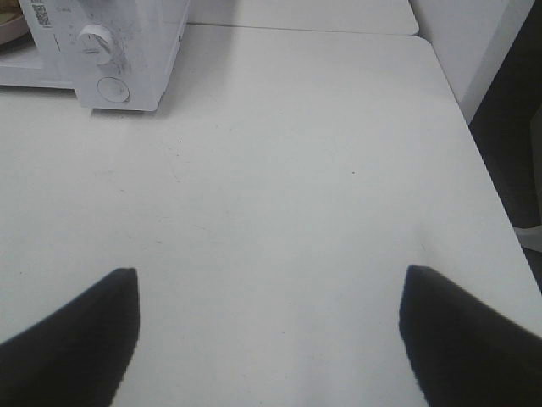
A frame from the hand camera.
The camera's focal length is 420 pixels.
### What's the as-the-crow-flies distance from the spot at pixel <2, 353> to the spot at pixel <240, 96>? [cm]
52.1

### What's the camera's distance to the spot at pixel <44, 133>? [cm]
50.9

### Who's farther from the camera here, the spot at pixel <273, 50> or the spot at pixel <2, 353>?
spot at pixel <273, 50>

### In this image, which is closer: the spot at pixel <534, 361> or the spot at pixel <376, 91>?
spot at pixel <534, 361>

### distance from the spot at pixel <44, 133> to the spot at pixel <273, 50>? [cm]
34.1

